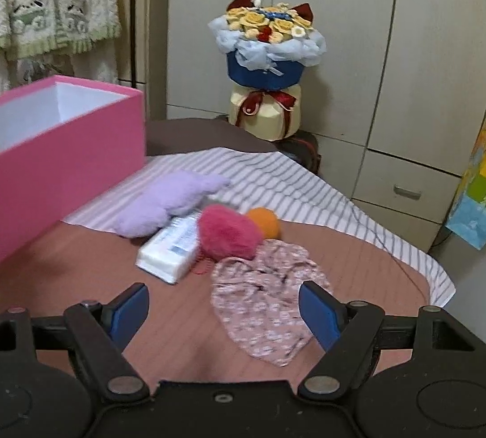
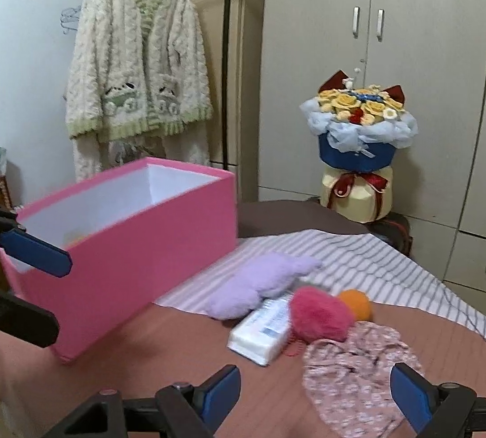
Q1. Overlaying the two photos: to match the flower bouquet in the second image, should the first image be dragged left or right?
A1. Right.

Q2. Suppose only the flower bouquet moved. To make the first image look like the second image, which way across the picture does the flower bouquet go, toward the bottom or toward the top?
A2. Toward the bottom.

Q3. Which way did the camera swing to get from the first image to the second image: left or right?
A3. Left.

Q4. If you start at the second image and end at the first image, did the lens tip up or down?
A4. Down.

